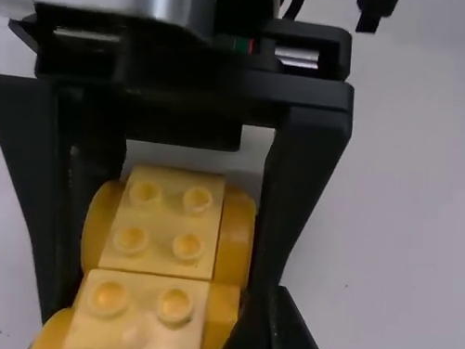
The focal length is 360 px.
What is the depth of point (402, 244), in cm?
16.8
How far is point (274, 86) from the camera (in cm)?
9.8
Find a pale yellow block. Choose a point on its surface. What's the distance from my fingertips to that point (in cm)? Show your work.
Where the fingertips would meet: at (269, 309), depth ≈ 9.5 cm
Pale yellow block: at (135, 334), depth ≈ 9.0 cm
Ahead = object depth - fingertip depth = 9.0 - 9.5 = -0.5 cm
Right of the fingertips ≈ -3.4 cm
Down from the fingertips ≈ 0.5 cm
Total distance = √(ahead² + right² + down²) = √((-0.5)² + (-3.4)² + 0.5²) = 3.5 cm
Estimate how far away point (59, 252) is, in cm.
10.9
